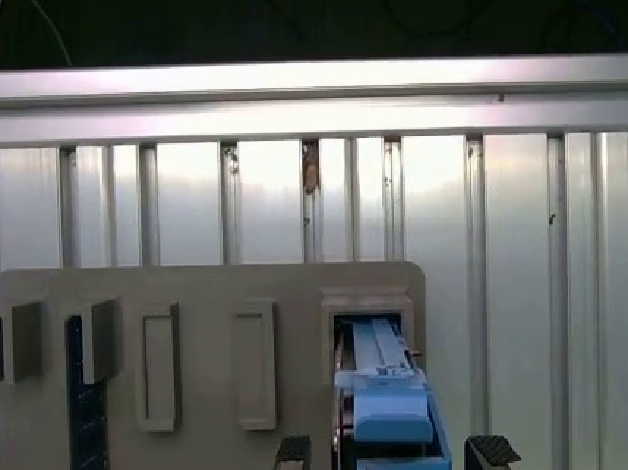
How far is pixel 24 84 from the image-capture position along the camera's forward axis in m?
0.294

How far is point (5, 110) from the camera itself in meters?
0.297

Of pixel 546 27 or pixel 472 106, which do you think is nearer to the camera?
pixel 472 106

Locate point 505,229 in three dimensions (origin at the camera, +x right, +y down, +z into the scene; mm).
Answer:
(94, -3, 279)

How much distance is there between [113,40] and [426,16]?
61.3cm

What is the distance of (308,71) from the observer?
28.4 cm

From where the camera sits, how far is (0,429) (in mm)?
293

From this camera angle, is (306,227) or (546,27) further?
(546,27)

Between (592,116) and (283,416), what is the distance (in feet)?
0.683

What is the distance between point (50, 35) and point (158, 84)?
103.4 cm

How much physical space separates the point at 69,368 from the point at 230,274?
80 millimetres

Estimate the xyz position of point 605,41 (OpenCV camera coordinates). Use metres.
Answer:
(0.565, -0.375, 1.085)

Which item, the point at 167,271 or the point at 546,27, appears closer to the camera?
the point at 167,271

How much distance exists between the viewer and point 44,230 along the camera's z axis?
296mm

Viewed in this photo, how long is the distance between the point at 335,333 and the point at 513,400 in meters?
0.104

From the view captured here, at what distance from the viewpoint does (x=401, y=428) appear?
12.9 centimetres

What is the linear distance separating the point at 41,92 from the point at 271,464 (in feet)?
0.700

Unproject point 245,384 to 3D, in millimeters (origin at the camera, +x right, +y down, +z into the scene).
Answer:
(-32, 69, 273)

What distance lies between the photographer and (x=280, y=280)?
0.912 ft

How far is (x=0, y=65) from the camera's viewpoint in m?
1.179

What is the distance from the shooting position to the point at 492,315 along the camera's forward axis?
0.918ft
